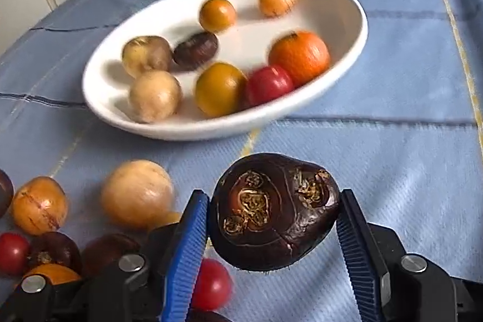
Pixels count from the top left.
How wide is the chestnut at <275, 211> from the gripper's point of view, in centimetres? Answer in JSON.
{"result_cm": 4.3}
